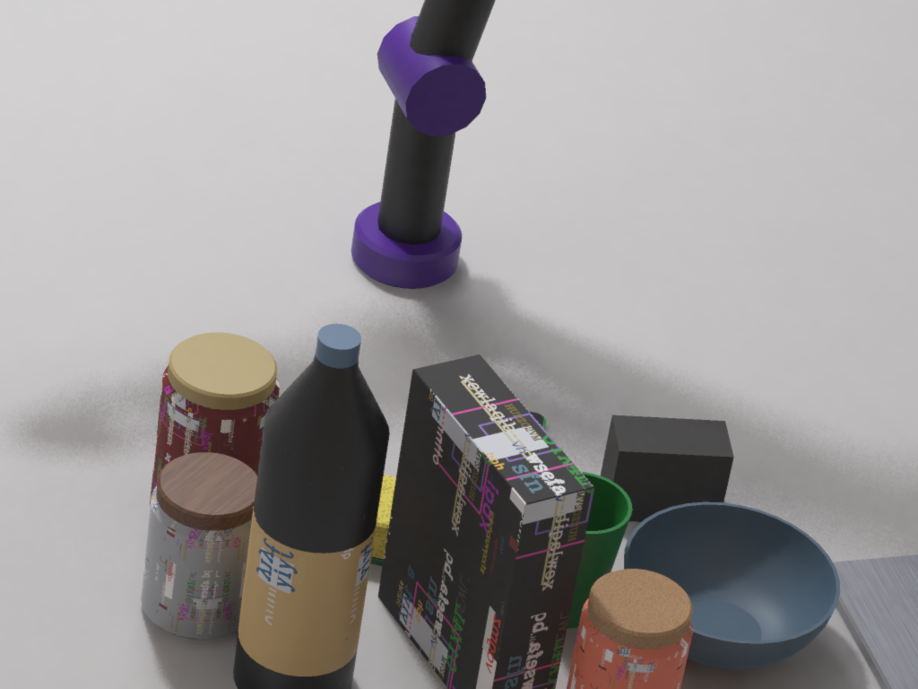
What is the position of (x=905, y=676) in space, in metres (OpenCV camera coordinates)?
(0.337, 0.251, 2.676)

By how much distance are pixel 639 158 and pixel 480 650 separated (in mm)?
803

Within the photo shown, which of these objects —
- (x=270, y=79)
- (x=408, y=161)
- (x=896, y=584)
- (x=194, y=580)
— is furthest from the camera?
(x=270, y=79)

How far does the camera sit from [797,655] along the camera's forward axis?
8.855 feet

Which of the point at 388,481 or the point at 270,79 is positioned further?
the point at 270,79

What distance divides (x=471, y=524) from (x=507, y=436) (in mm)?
70

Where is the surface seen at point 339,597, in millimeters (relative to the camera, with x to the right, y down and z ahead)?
(-85, 180, 2510)

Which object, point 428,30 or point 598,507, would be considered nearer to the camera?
point 598,507

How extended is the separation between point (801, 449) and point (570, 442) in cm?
19.4

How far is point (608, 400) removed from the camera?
2932 mm

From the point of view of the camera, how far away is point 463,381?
255.8cm

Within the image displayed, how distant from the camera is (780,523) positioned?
273.2cm

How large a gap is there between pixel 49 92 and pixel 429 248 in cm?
41.7

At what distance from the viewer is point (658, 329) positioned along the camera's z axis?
9.923ft

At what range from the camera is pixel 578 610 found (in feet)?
8.785

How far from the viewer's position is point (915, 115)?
336.8 cm

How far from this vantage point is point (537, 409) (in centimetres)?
290.9

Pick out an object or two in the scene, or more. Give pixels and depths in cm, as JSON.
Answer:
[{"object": "jar", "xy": [632, 633], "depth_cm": 247.9}, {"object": "bottle", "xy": [313, 525], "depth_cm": 246.3}]
